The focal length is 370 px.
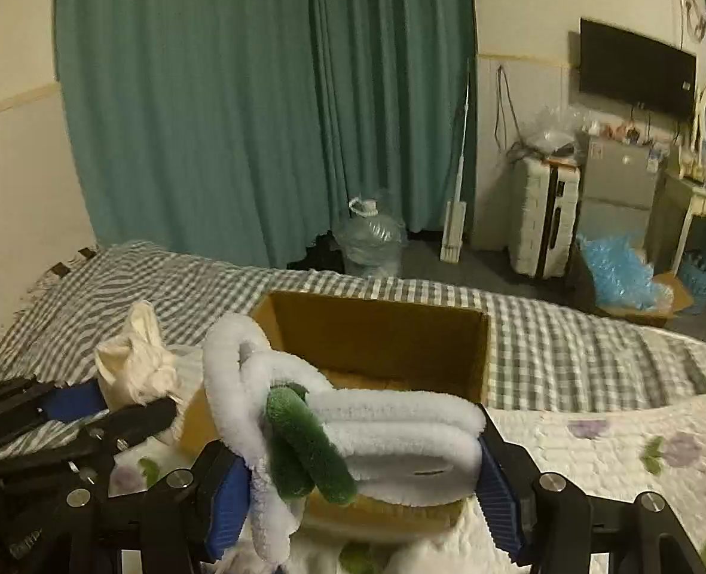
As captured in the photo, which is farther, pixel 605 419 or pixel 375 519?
pixel 605 419

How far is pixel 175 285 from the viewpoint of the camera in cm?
60.4

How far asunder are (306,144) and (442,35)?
956 millimetres

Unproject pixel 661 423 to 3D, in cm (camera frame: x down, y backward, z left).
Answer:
(13.4, -25.9, -31.6)

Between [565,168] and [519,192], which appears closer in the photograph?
[565,168]

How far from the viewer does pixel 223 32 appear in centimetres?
111.2

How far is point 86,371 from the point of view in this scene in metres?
0.38

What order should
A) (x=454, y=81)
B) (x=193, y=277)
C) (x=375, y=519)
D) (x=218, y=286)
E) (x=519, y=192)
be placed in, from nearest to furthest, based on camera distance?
(x=375, y=519)
(x=218, y=286)
(x=193, y=277)
(x=519, y=192)
(x=454, y=81)

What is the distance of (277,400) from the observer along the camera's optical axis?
85 mm

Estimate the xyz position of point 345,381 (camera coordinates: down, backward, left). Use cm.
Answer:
(10.0, -38.6, 0.9)

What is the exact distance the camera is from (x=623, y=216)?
133.7cm

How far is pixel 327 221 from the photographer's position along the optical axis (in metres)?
2.22

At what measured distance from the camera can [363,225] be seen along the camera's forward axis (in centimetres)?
155.3

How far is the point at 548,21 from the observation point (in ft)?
4.28

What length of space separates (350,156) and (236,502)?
215.2 centimetres

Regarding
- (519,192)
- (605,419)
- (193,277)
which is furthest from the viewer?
(519,192)

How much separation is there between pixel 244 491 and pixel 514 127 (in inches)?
79.14

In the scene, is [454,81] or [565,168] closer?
[565,168]

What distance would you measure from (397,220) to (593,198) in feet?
3.02

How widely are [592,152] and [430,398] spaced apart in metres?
1.68

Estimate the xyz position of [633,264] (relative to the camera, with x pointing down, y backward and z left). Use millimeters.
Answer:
(-108, -1129, -1084)

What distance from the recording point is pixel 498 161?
1.78 m

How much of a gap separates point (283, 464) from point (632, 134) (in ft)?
6.28
